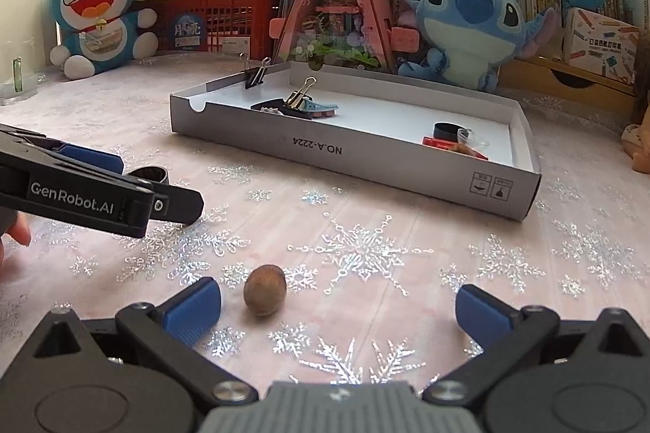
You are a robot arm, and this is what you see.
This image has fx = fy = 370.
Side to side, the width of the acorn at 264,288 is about 0.7 in.
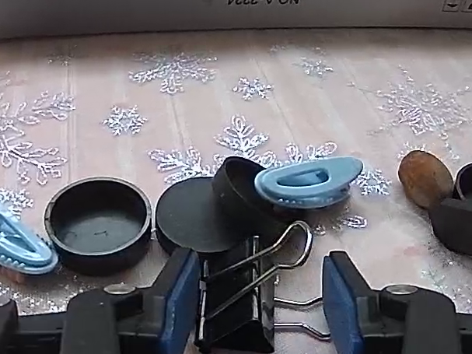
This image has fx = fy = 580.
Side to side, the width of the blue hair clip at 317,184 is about 0.7 in.
